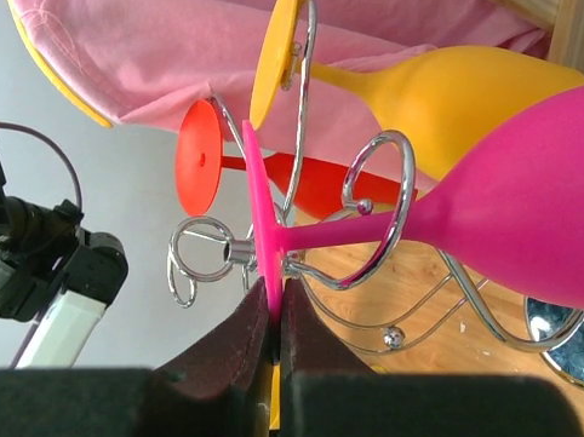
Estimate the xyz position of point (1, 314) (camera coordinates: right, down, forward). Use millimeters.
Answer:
(-314, 104, 510)

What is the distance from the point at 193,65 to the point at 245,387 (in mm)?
290

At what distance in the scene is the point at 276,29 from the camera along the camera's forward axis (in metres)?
0.238

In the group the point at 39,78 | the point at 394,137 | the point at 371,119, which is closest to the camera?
the point at 394,137

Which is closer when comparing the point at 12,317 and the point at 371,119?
the point at 371,119

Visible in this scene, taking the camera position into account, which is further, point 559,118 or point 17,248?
point 17,248

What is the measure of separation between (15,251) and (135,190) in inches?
15.83

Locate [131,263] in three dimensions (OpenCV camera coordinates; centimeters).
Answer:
(-30.6, 8.6, 90.3)

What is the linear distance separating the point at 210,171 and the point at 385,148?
0.122m

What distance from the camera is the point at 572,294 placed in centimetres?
12.6

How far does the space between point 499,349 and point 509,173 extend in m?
0.417

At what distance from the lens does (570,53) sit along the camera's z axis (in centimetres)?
41.8

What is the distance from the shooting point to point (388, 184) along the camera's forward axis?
0.341 metres

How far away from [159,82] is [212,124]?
5.3cm

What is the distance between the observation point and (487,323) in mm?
322

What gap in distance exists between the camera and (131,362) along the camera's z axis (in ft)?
3.067

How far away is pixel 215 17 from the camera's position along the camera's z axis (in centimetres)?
31.9

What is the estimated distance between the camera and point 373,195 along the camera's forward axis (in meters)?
0.340

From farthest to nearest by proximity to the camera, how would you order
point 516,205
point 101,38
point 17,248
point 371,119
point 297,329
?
point 17,248 > point 371,119 > point 101,38 > point 516,205 > point 297,329

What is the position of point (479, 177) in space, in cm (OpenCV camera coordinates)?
(5.2, -1.1, 12.9)

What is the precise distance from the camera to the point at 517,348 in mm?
333

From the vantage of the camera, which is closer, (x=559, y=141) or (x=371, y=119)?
(x=559, y=141)

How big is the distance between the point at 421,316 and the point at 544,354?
0.185 meters
